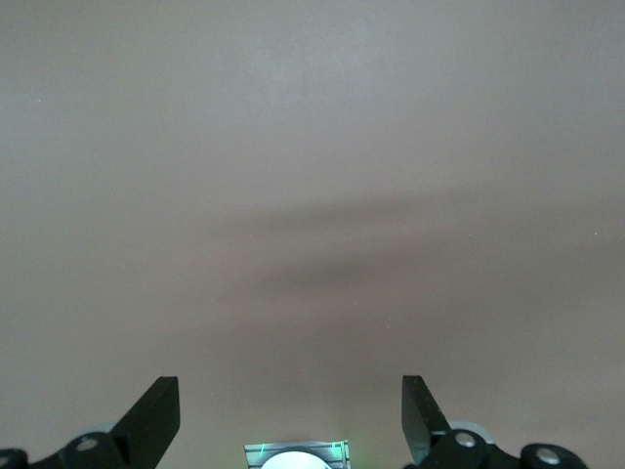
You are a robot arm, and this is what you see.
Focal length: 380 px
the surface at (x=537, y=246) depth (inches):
22.8
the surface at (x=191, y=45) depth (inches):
20.2
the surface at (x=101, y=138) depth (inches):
21.7
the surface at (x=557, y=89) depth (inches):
20.2
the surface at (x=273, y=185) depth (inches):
22.2
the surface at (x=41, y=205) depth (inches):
23.0
